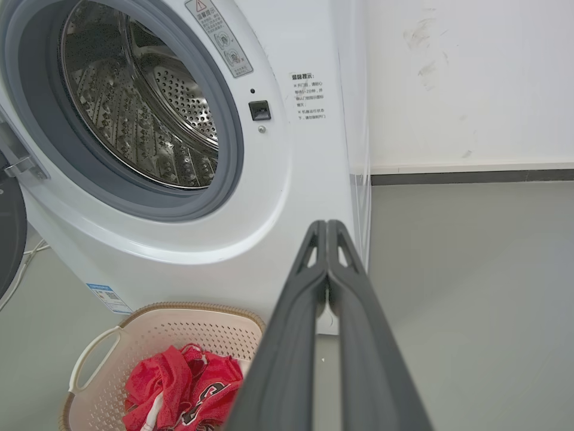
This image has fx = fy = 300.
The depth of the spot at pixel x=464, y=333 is 0.55 meters.
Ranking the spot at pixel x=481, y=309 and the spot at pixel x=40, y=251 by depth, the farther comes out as the spot at pixel x=40, y=251.
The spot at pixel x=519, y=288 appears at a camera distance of 0.59 meters.
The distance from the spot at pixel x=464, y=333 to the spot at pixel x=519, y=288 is 0.18 meters.
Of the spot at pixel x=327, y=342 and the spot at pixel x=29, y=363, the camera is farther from the spot at pixel x=29, y=363.
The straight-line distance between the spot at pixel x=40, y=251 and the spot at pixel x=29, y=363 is 0.52 meters.
